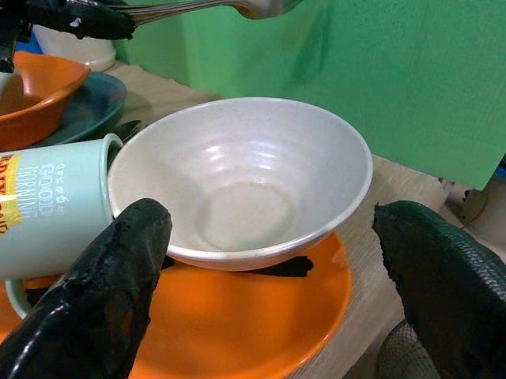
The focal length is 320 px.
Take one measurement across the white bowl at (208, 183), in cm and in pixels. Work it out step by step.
Actual span ≈ 13.8 cm
Opposite edges: (108, 183), (370, 183)
Apparent span = 370 − 108 = 262 px
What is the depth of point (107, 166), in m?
0.193
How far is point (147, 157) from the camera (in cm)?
21.3
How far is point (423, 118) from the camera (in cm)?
25.6
